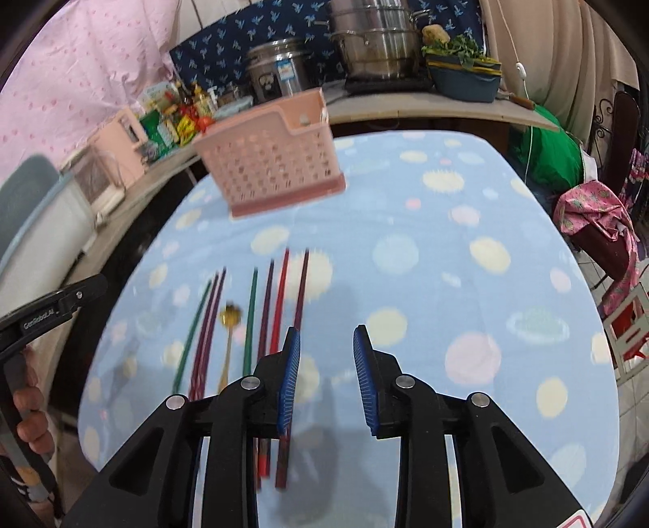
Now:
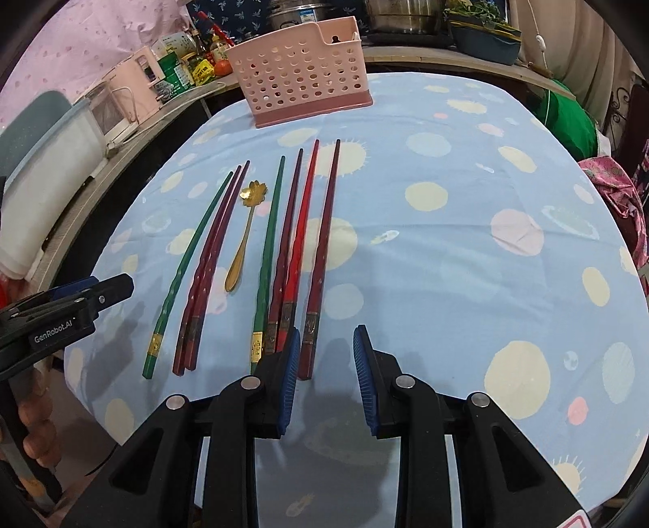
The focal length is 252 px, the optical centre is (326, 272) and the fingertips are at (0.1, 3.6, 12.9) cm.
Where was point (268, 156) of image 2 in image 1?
[243, 264]
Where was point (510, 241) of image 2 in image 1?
[463, 373]
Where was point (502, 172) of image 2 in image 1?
[469, 283]
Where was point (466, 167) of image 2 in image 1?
[431, 284]
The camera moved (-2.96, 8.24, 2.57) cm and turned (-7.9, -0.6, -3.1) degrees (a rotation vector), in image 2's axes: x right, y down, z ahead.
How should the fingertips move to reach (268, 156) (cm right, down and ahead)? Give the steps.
In image 1: (243, 264)
Lens distortion: too large to triangulate
Depth ≈ 27.2 cm
Right of the camera ≈ -6.9 cm
Down from the camera ≈ -13.9 cm
Offset = (right, down, depth) - fingertips = (-6.9, -13.9, 27.2) - (0.1, 3.6, 12.9) = (-7.0, -17.5, 14.3) cm
Between the fingers? no
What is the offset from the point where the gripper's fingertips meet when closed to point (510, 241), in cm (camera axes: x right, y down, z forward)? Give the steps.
In image 1: (463, 373)
Lens distortion: too large to triangulate
Depth ≈ 14.5 cm
Right of the camera ≈ 13.3 cm
Down from the camera ≈ -2.2 cm
Offset = (right, down, depth) - fingertips = (13.3, -2.2, 14.5) - (0.1, 3.6, 12.9) = (13.2, -5.8, 1.6) cm
Between the fingers? no
